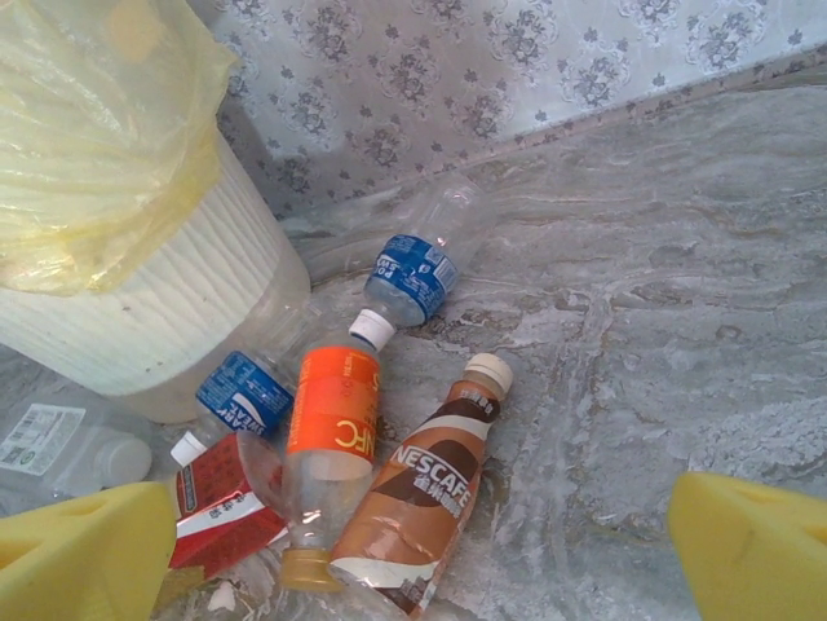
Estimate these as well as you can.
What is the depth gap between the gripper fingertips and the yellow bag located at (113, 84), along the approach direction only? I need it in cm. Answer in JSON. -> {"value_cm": 23.2}
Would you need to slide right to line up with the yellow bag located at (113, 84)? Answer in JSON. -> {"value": false}
